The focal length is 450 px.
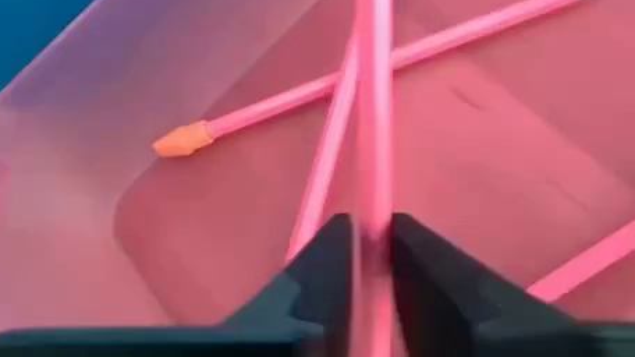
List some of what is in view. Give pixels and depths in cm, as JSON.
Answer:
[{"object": "pink pencil", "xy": [372, 85], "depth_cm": 9.7}]

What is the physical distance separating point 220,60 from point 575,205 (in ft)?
0.518

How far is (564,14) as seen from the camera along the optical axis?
169 millimetres

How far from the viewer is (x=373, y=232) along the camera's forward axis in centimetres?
10.0

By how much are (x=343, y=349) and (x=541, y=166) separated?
11.3 centimetres

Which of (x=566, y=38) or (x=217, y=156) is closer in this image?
(x=566, y=38)

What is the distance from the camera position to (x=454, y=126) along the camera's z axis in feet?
0.557

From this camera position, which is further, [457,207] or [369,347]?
[457,207]

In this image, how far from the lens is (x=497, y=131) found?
16.5 cm

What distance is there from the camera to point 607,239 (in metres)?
0.144

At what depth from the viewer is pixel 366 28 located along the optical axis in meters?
0.095

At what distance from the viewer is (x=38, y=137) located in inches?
8.78

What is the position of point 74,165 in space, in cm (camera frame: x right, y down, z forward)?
(-11.4, -0.6, 21.5)

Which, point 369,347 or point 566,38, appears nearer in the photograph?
point 369,347

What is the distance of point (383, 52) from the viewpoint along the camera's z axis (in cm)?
9.6

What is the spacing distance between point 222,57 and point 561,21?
0.475 ft

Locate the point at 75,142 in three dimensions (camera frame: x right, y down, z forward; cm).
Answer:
(-11.5, -1.7, 21.7)
